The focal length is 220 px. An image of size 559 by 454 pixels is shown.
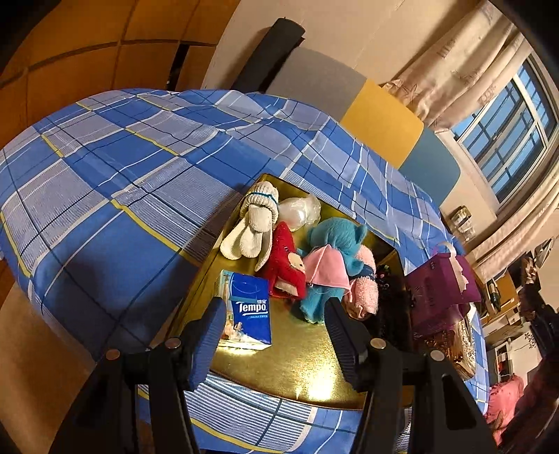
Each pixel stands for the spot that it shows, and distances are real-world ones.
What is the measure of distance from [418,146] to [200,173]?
105.6 cm

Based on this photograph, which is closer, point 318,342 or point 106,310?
point 106,310

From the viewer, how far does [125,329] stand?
152 mm

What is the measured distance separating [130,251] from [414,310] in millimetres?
377

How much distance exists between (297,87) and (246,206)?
883mm

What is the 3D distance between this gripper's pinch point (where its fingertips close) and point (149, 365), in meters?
0.09

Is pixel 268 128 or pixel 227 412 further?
pixel 268 128

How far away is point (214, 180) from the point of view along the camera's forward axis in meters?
0.33

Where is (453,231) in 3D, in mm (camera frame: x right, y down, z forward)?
(1197, -82, 1067)

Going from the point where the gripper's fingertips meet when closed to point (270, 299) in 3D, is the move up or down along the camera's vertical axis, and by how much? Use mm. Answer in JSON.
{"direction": "down", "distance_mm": 30}

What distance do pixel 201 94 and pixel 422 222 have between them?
0.91 meters

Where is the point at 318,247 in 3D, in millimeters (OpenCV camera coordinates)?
(58, 4, 282)

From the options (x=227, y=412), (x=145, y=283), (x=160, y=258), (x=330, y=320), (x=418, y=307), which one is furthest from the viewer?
(x=418, y=307)

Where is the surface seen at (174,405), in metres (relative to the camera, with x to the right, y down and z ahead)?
(-0.028, 0.046, 0.043)

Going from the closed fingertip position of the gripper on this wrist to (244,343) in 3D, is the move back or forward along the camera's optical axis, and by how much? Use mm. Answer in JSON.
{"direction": "forward", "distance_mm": 44}

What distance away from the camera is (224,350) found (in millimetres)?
185

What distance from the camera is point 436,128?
2.708 feet

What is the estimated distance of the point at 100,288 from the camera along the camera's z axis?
0.16 metres

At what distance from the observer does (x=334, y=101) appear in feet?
2.65

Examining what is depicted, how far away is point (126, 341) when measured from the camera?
0.483 feet

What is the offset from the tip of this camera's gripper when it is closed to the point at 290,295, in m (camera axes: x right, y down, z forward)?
(0.018, 0.023, 0.104)

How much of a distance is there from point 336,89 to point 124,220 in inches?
39.57

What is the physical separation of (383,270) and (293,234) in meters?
0.16

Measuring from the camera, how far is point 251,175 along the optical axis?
0.38m

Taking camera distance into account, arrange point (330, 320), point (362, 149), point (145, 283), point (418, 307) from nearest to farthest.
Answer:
point (330, 320) → point (145, 283) → point (418, 307) → point (362, 149)

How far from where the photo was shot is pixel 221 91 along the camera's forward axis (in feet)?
1.91

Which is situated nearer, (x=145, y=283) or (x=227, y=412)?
(x=227, y=412)
